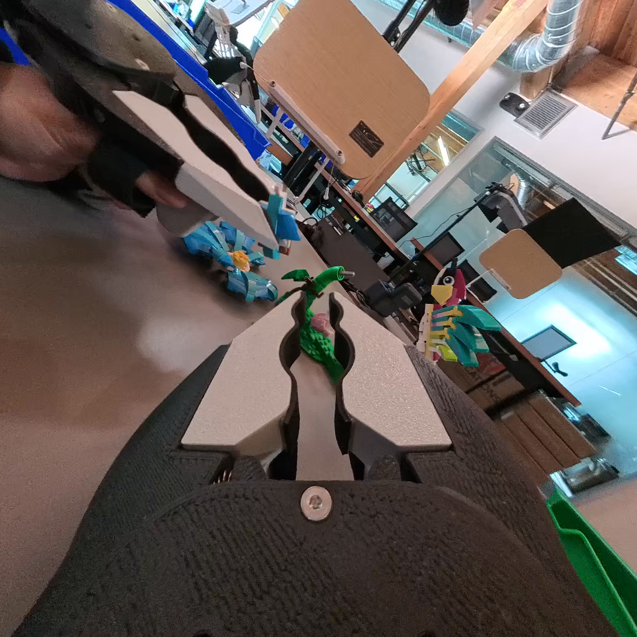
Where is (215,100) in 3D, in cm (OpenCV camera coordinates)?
(-12.4, -26.0, 31.9)

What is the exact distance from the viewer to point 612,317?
9.310ft

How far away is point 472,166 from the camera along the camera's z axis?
3.56 metres

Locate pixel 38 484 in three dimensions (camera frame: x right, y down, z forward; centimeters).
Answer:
(-10.0, 5.9, 9.5)

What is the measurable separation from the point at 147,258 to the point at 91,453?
14.7 centimetres

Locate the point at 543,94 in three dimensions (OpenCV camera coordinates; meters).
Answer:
(2.592, -2.573, 3.072)

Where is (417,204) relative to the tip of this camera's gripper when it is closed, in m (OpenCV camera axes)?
(1.416, -1.620, 3.666)

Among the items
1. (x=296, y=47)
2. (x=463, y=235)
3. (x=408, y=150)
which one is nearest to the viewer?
(x=296, y=47)

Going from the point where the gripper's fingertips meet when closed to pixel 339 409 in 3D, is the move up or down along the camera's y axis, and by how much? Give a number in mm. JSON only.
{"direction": "down", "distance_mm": 38}

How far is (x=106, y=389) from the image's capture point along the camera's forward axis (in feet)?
0.42

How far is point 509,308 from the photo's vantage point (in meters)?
3.29

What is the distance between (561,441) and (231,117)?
4150 millimetres

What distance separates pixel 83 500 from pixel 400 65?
784mm

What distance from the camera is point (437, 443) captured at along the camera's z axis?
0.211ft

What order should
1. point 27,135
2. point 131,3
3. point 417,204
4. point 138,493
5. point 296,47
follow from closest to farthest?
point 138,493, point 27,135, point 131,3, point 296,47, point 417,204

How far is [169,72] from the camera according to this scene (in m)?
0.16

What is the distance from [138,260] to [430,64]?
5126 millimetres

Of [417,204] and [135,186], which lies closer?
[135,186]

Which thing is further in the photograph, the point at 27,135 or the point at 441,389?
the point at 27,135

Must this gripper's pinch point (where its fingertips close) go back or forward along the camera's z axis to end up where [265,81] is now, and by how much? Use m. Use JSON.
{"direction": "forward", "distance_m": 0.402}

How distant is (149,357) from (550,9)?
3.46 meters

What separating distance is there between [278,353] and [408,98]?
0.69 metres

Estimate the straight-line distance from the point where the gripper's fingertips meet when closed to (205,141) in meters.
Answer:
0.12

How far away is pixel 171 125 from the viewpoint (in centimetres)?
14.1

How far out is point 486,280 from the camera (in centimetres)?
334.6

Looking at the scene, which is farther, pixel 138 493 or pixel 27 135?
pixel 27 135

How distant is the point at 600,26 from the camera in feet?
8.63
